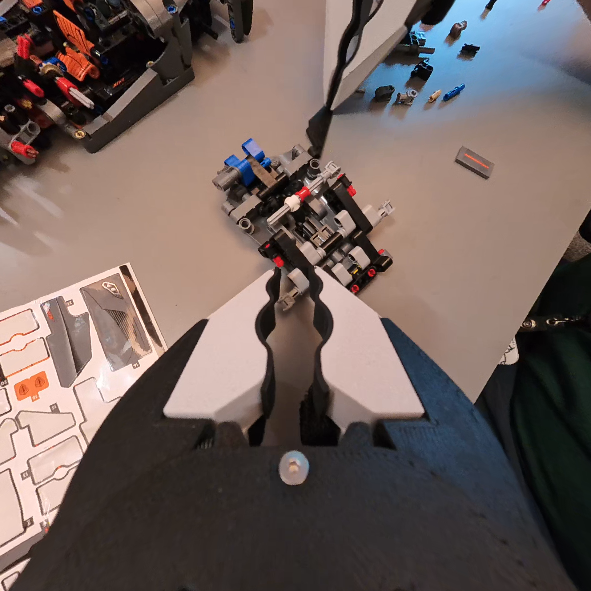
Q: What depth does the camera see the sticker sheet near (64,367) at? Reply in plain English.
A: Seen from the camera, the sticker sheet near (64,367) lies at a depth of 14.1 centimeters.
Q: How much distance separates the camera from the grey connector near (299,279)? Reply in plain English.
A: In this image, the depth of the grey connector near (299,279) is roughly 15.1 centimeters.
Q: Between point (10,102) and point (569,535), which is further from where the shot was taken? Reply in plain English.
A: Of the two, point (569,535) and point (10,102), the farther is point (569,535).
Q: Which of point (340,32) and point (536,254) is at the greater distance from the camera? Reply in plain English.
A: Of the two, point (340,32) and point (536,254), the farther is point (536,254).
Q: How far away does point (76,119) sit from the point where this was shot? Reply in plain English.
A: The z-distance from the camera to point (76,119) is 16.0 centimeters.
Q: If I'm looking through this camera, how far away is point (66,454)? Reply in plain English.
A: From the viewpoint of this photo, point (66,454) is 13.2 centimeters away.
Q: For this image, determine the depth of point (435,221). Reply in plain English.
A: Point (435,221) sits 19.6 centimeters from the camera.
